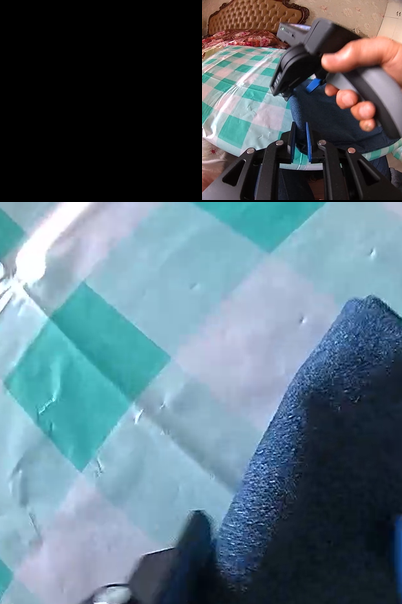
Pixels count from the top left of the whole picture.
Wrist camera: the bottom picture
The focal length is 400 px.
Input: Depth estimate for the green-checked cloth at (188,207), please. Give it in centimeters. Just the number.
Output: 16.2
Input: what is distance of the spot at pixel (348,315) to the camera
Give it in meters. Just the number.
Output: 0.121
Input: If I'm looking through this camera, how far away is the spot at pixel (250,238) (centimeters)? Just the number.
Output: 15.3
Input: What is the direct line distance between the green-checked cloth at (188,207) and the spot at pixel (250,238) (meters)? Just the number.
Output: 0.034
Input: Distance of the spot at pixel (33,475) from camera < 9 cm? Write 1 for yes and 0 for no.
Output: 0
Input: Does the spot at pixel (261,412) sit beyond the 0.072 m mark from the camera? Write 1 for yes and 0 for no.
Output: 1
